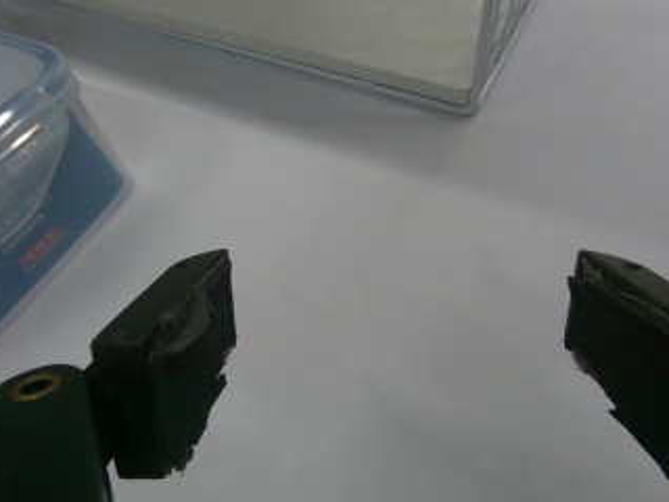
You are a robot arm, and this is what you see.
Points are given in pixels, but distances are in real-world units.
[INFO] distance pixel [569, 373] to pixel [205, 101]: 22.6 centimetres
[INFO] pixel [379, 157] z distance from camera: 22.3 centimetres
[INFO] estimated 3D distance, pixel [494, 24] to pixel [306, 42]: 10.4 centimetres
